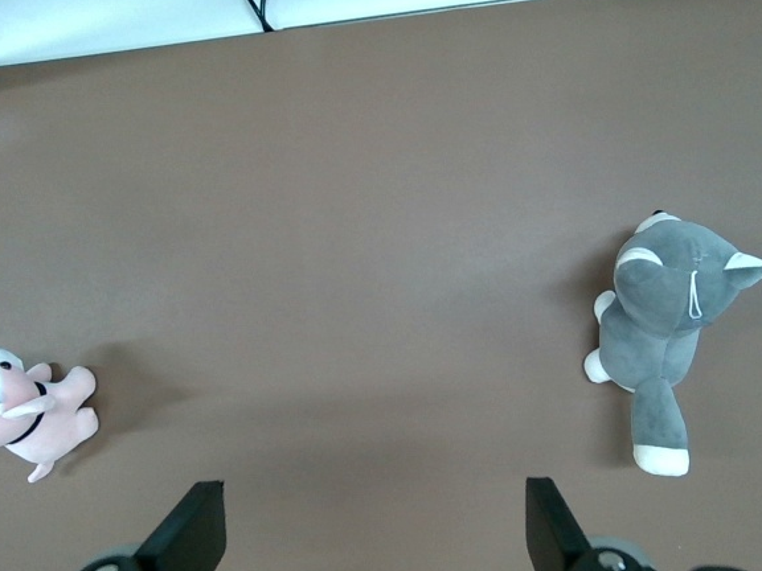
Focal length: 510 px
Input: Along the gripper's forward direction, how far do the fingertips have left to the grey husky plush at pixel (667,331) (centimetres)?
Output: 34.6 centimetres
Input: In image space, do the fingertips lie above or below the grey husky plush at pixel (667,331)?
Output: below
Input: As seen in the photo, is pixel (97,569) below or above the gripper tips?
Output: below
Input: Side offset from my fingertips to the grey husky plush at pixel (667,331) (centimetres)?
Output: 27.3 centimetres to the right
